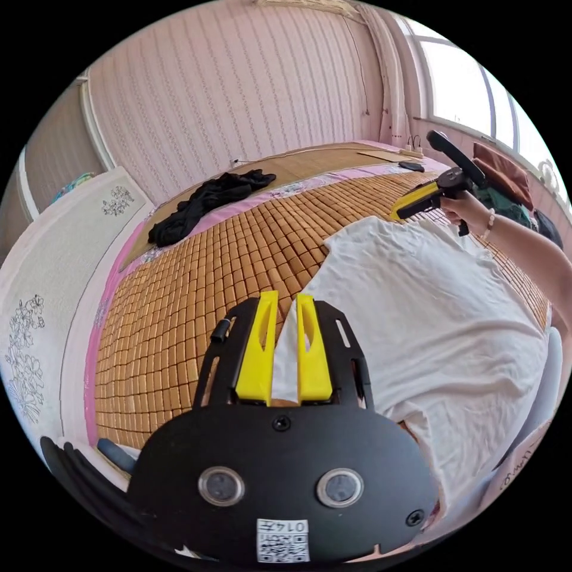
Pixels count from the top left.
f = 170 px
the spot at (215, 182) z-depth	77.2 centimeters.
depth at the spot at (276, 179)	82.5 centimeters.
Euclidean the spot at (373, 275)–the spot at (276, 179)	82.9 centimeters.
